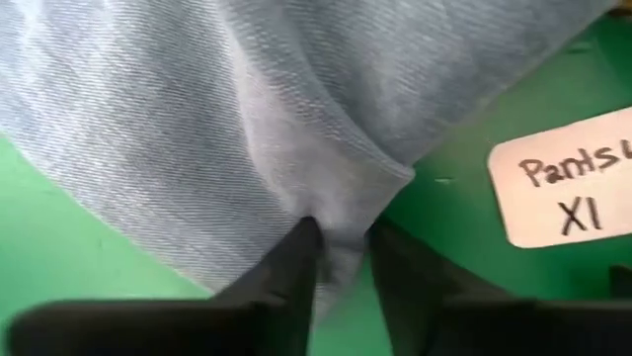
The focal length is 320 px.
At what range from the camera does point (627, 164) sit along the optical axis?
89mm

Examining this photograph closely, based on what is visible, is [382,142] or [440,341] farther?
[382,142]

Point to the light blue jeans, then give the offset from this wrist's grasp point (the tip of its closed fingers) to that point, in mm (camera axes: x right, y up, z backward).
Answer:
[247, 118], offset (-31, 37, 13)

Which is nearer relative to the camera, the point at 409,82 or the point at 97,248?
the point at 409,82

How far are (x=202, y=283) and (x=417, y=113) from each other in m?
0.089

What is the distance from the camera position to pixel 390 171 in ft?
0.302

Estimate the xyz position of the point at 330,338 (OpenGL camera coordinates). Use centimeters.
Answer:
(0.6, -5.8, -11.4)

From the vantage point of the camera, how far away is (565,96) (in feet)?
0.296

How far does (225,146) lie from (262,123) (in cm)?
1.6

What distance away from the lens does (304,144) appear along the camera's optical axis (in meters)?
0.092

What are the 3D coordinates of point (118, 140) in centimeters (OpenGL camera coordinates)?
(-6.1, 1.2, -9.9)

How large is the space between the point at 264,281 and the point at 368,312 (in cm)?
6.3

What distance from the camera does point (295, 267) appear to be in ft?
0.219

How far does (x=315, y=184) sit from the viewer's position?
97mm

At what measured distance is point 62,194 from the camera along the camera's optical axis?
0.127 meters

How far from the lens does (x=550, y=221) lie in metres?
0.095

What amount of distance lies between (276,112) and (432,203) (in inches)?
2.23

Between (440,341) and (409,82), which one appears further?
(409,82)
